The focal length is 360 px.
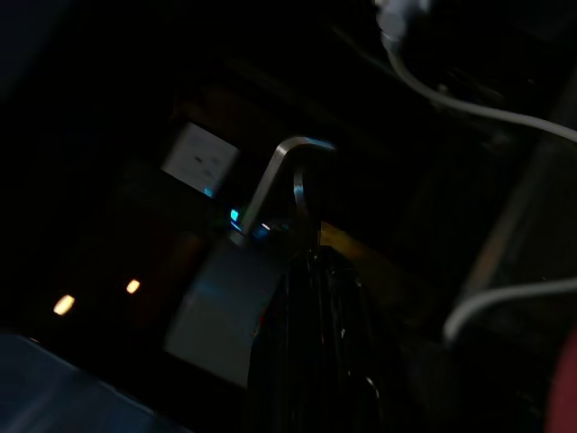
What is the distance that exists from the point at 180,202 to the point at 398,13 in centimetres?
37.0

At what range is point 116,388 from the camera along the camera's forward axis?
1.383 ft

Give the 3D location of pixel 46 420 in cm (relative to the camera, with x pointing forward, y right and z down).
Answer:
(34.9, -23.9, 20.0)

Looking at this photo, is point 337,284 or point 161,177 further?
point 161,177

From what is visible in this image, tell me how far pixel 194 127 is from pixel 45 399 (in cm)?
38.6

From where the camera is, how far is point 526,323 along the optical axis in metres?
0.361

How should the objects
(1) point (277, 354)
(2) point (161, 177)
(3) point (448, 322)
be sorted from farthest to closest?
(2) point (161, 177), (3) point (448, 322), (1) point (277, 354)

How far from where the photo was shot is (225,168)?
0.539 meters

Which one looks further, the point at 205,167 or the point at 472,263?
the point at 205,167

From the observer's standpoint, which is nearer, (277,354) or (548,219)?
(277,354)

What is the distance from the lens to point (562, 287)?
372 mm

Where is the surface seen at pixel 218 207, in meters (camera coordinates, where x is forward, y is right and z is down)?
(0.530, -0.104, -0.014)

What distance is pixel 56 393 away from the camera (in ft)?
1.247

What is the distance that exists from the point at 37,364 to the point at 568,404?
1.573 feet

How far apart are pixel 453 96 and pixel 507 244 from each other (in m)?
0.206

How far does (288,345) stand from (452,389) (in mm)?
309

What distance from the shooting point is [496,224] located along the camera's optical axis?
43.8 cm

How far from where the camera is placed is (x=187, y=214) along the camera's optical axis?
0.529m

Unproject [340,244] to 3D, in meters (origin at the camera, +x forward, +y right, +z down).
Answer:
(0.469, 0.067, 0.035)

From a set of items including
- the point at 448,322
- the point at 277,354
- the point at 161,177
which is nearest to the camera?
the point at 277,354

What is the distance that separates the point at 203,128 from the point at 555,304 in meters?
0.501

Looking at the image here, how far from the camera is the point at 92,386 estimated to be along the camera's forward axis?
1.332ft

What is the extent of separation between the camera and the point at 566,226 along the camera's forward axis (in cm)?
41.6
